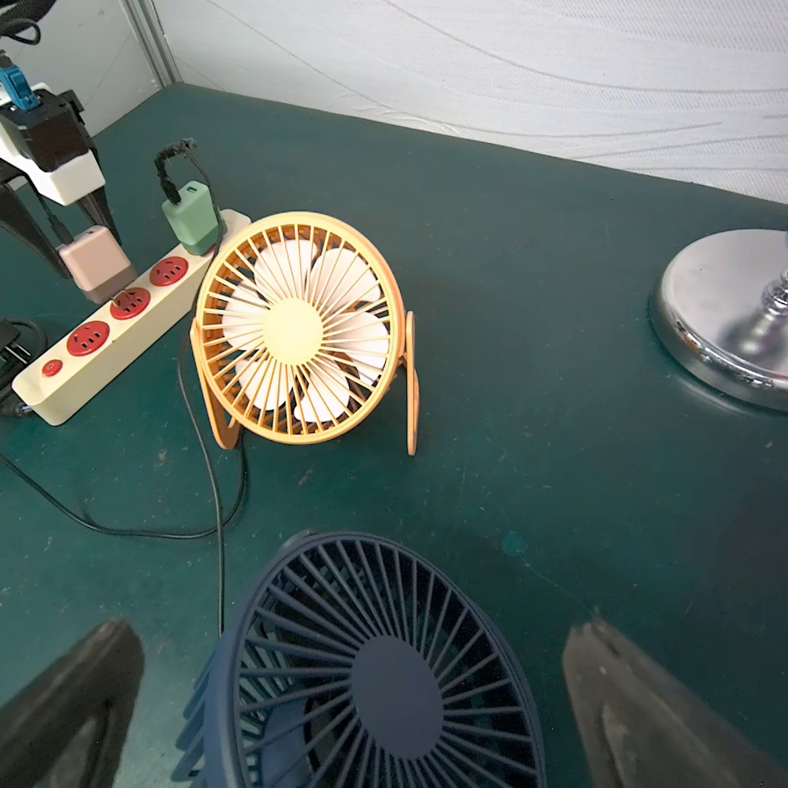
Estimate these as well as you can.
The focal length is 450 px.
- How much reach is still needed along the approach axis to get level with the blue fan at (x=362, y=696)?
- The blue fan at (x=362, y=696) is 0.035 meters ahead.
- How much reach is still needed along the approach axis to get level with the power strip at (x=104, y=344)?
- The power strip at (x=104, y=344) is 0.301 meters ahead.
- How much reach is still needed along the approach axis to get level with the round orange desk fan at (x=305, y=325)?
- The round orange desk fan at (x=305, y=325) is 0.211 meters ahead.
- Shift needed to aim at the blue fan at (x=362, y=696), excluding any forward motion?
- Just 0.007 meters to the right and 0.072 meters down.
